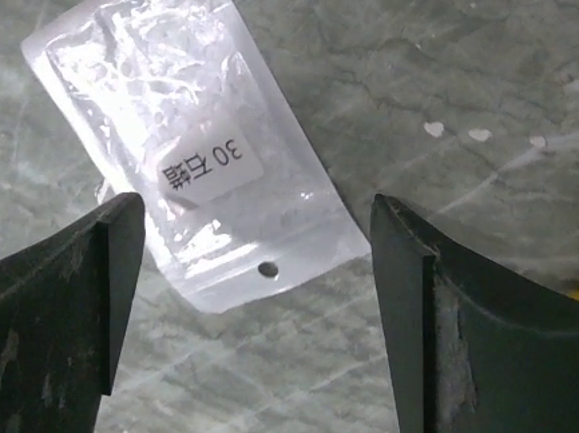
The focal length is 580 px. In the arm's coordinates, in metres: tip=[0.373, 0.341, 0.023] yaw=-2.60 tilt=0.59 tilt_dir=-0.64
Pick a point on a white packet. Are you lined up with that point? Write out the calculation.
White packet: pixel (195, 175)
Where the gripper would land: (265, 194)
Error right in the picture ≈ -0.020 m
Error up in the picture ≈ 0.003 m
Picture right, in the arm's axes = (cos(yaw), sin(yaw)) = (cos(-2.60), sin(-2.60)) = (-0.857, -0.516)
Picture up, in the arm's axes = (-sin(yaw), cos(yaw)) = (0.516, -0.857)
Move = error right × picture right + error up × picture up = -0.020 × (-0.857, -0.516) + 0.003 × (0.516, -0.857) = (0.019, 0.008) m
New position = tip + move = (0.373, 0.341) + (0.019, 0.008) = (0.392, 0.349) m
Length of the move = √(0.019² + 0.008²) = 0.021 m
Lined up (within 0.02 m)? 0.021 ≥ 0.02, so no
